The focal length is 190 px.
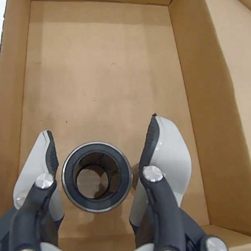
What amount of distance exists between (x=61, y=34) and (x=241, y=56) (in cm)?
22.3

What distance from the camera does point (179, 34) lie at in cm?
27.7

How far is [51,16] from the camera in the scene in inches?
10.18

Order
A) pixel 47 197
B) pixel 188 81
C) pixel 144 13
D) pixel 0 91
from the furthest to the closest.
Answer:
pixel 144 13
pixel 188 81
pixel 0 91
pixel 47 197

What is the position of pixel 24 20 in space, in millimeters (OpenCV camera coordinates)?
(-125, -130, 227)

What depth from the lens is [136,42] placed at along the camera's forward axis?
27.1 cm

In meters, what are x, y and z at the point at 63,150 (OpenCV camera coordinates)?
(-0.070, 0.027, 0.208)

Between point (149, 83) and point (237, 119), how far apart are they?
11.3cm

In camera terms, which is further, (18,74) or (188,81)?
(188,81)

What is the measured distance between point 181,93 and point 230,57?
0.228 ft

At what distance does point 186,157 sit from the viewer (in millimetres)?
101

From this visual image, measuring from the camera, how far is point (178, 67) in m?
0.271

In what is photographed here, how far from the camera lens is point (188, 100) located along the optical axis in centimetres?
25.6

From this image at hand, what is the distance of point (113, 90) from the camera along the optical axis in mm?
242

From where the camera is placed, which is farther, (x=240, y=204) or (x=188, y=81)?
(x=188, y=81)

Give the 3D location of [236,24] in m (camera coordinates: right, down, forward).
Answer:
(0.139, -0.127, 0.252)

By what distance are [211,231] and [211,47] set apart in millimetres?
190

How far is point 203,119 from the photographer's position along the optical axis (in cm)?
23.0

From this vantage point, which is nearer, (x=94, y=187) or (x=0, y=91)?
(x=0, y=91)

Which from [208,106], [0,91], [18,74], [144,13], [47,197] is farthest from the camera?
[144,13]

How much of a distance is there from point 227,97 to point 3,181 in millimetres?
221

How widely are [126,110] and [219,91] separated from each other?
0.103m

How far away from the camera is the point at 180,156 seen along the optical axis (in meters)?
0.101
